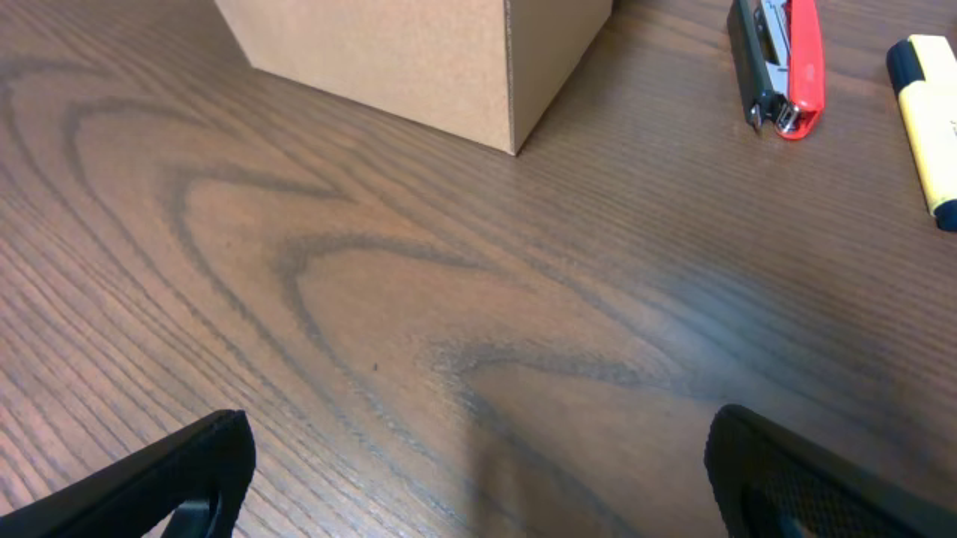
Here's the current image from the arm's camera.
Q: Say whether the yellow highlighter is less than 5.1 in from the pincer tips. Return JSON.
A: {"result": false}
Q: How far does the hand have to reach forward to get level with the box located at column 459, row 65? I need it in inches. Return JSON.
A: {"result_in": 6.3}
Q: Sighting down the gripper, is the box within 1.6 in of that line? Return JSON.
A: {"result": false}
